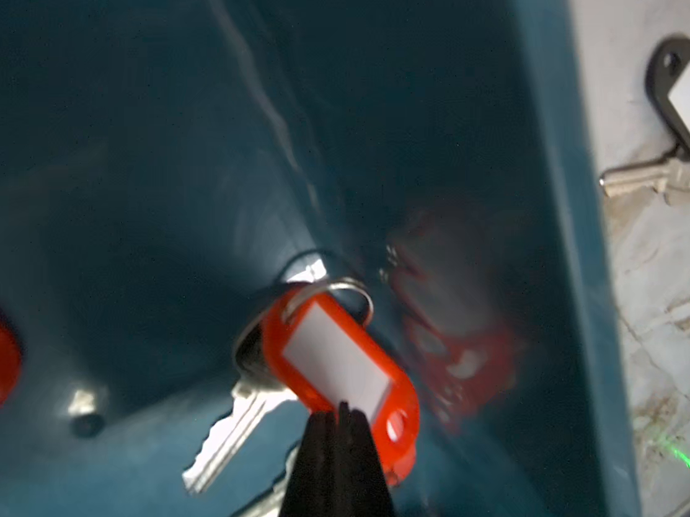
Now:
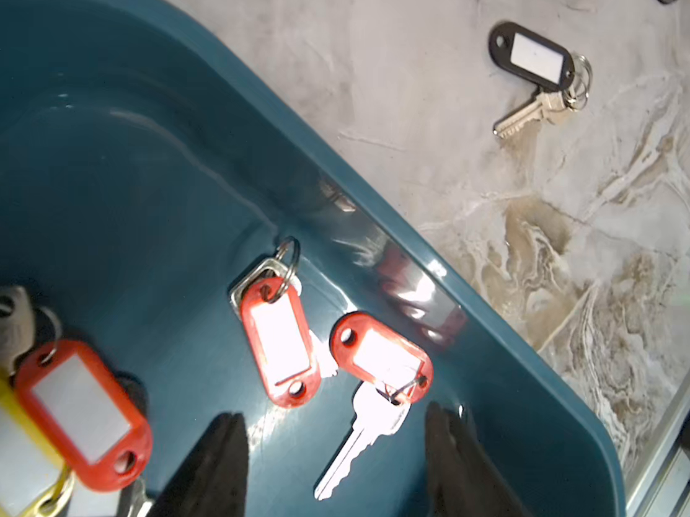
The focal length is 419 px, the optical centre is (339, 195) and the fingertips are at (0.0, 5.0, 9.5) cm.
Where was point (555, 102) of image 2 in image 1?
[685, 177]
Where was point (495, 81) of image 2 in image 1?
[632, 113]
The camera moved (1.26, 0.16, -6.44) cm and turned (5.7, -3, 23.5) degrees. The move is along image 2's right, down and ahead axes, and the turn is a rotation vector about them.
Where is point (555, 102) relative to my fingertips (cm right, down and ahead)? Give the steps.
Match in image 1: (685, 177)
Lens distortion: small
With the camera's turn undone = (685, 177) rotated by (-5.7, 3, -23.5) degrees = (688, 73)
Parallax in x = 688 - 555 = 133 px
Pixels from centre = 688 - 339 = 349 px
Depth = (focal length × move right - pixels from centre × move ahead) / parallax = (419 × 1.26 - 349 × (-6.44)) / 133 = (527.94 - (-2247.56)) / 133 = 2775.5 / 133 = 20.9 cm
Right of the camera ≈ 10.8 cm
Down from the camera ≈ -4.4 cm
Offset = (right, down, depth) - fingertips = (10.8, -4.4, 20.9) - (0.0, 5.0, 9.5) = (10.8, -9.4, 11.4) cm
Between the fingers? no
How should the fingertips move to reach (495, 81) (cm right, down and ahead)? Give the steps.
Match in image 1: (632, 113)
Lens distortion: small
With the camera's turn undone = (632, 113) rotated by (-5.7, 3, -23.5) degrees = (606, 38)
Parallax in x = 606 - 495 = 111 px
Pixels from centre = 606 - 339 = 267 px
Depth = (focal length × move right - pixels from centre × move ahead) / parallax = (419 × 1.26 - 267 × (-6.44)) / 111 = (527.94 - (-1719.48)) / 111 = 2247.42 / 111 = 20.2 cm
Right of the camera ≈ 7.5 cm
Down from the camera ≈ -5.2 cm
Offset = (right, down, depth) - fingertips = (7.5, -5.2, 20.2) - (0.0, 5.0, 9.5) = (7.5, -10.2, 10.7) cm
Between the fingers? no
